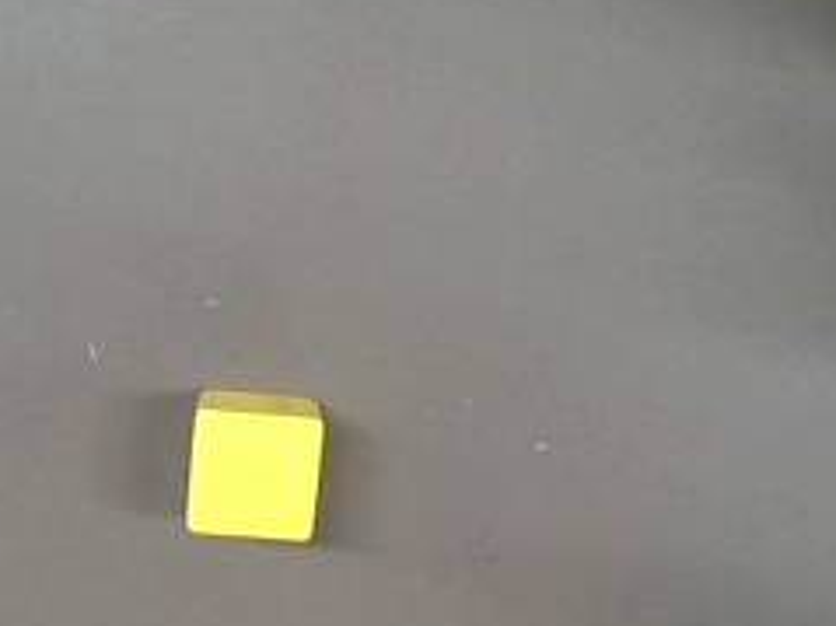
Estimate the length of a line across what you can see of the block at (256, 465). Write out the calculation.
Actual size: about 5.0 cm
Opposite edges: (190, 459), (319, 472)
Size in pixels = sqrt((319 - 190)^2 + (472 - 459)^2) = 130 px
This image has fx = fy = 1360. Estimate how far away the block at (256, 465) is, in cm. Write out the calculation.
Depth = focal length * actual size / size in pixels = 1360 * 5.0 / 130 = 52.3 cm
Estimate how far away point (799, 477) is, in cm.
57.4
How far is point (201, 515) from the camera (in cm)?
52.8
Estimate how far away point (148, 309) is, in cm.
56.3
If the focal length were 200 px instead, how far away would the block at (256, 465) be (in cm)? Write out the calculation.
Depth = focal length * actual size / size in pixels = 200 * 5.0 / 130 = 7.7 cm
